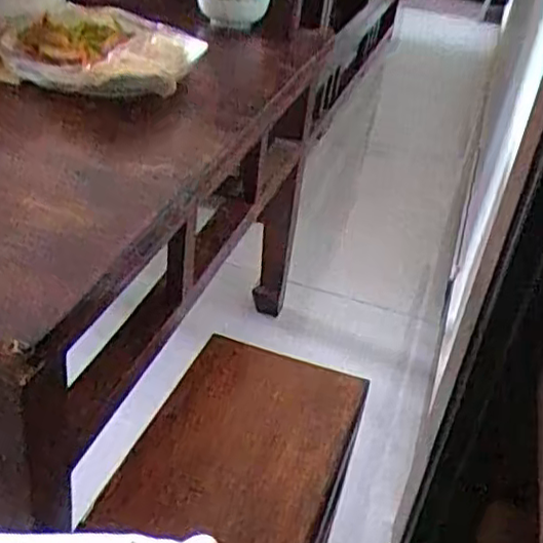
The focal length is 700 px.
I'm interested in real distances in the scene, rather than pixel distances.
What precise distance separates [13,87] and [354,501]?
2.579 ft

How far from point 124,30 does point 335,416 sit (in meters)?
0.501

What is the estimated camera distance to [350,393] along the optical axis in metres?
0.708

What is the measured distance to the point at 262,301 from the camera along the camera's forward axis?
4.243ft

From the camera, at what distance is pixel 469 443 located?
2.431 feet

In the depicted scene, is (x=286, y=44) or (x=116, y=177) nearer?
(x=116, y=177)

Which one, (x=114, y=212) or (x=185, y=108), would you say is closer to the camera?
(x=114, y=212)

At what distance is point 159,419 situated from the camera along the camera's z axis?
0.766 m

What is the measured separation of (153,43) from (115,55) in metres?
0.071

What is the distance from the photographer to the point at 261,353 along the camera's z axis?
2.495ft

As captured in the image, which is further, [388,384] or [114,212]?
[388,384]

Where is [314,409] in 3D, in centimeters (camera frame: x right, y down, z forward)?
(4.3, 13.8, 70.3)

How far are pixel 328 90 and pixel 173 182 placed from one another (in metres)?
1.799

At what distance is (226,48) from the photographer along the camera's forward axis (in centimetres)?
106.3

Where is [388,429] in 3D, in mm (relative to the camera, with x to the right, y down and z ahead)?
(192, 260, 1148)

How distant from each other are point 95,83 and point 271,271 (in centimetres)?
72.1

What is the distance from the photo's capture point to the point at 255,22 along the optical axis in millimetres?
1026

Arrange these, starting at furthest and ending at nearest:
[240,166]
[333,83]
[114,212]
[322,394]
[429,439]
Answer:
[333,83] → [240,166] → [429,439] → [322,394] → [114,212]

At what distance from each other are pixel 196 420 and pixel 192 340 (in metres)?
0.558

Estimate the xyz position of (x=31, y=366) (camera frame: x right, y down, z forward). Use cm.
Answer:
(-13.6, 5.4, 39.6)

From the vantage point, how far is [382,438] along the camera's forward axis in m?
1.148

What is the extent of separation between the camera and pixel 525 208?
1.902 feet

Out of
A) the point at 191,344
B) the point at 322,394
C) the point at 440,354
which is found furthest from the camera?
the point at 191,344
